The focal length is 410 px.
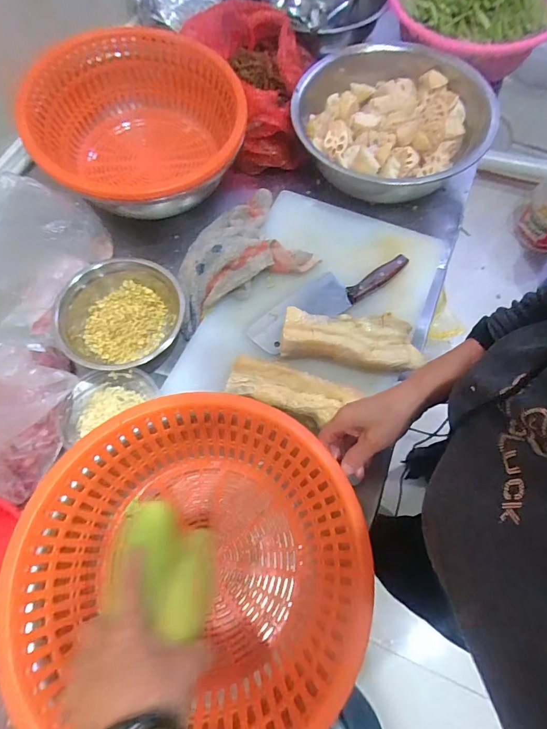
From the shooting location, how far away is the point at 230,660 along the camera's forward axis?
0.502m

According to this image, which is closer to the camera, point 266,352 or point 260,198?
point 266,352

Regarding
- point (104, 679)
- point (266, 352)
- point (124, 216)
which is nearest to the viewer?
point (104, 679)

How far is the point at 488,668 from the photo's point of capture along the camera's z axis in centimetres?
20.3

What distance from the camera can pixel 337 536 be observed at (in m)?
0.480

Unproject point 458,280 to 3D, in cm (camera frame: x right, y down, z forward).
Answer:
(75.9, -34.7, 165.0)

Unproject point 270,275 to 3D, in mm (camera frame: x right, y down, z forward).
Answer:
(-5, -153, 698)

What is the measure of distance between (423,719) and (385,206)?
146.2 centimetres

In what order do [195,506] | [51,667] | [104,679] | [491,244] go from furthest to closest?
1. [491,244]
2. [195,506]
3. [51,667]
4. [104,679]

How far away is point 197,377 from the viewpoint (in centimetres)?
63.5

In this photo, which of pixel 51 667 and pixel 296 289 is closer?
pixel 51 667

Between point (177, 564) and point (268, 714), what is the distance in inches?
6.82

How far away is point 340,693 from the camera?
38.0 cm

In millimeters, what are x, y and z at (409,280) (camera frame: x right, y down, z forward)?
(234, -145, 693)

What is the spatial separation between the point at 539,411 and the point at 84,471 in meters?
0.453

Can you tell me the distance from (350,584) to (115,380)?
41.9 centimetres

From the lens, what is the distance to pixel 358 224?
2.496 ft

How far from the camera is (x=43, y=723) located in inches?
14.71

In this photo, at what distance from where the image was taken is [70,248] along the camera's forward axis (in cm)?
63.7

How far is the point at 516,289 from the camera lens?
1.679 m

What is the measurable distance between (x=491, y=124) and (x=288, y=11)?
1.894 feet

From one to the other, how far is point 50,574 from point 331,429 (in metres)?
0.343

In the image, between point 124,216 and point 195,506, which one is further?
point 124,216
